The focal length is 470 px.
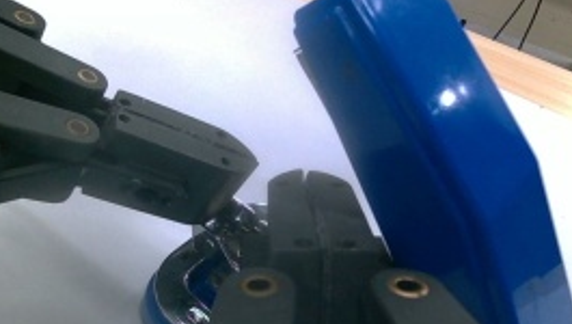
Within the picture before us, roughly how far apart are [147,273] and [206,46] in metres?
0.147

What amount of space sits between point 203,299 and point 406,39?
9.1cm

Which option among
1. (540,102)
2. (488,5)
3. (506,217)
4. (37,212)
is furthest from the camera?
(488,5)

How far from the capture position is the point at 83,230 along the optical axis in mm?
160

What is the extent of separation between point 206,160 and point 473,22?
4.351ft

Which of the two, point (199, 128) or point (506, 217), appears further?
point (199, 128)

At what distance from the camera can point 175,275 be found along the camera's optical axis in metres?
0.134

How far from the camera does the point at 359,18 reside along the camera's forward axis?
7.1 centimetres

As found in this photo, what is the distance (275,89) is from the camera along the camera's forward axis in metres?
0.237

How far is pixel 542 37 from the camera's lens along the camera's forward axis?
48.87 inches

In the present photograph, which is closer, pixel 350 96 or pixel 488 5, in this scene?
pixel 350 96

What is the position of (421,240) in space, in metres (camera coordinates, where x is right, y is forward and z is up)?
(0.021, 0.074, -0.012)

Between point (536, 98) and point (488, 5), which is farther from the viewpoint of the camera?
point (488, 5)

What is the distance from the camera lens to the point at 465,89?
0.239ft

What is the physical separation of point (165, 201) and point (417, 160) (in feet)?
0.231

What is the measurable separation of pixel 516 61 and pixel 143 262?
29.0cm

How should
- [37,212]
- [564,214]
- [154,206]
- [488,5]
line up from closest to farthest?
[154,206] → [37,212] → [564,214] → [488,5]

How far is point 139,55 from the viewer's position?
0.246m

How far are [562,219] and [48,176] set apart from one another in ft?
0.622

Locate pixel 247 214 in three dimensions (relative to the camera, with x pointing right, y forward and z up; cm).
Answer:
(-1.2, 14.5, -1.7)

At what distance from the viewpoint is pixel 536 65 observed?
0.331 m

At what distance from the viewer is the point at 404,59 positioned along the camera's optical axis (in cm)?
7.0

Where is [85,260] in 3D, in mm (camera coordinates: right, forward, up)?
(-67, 152, -33)
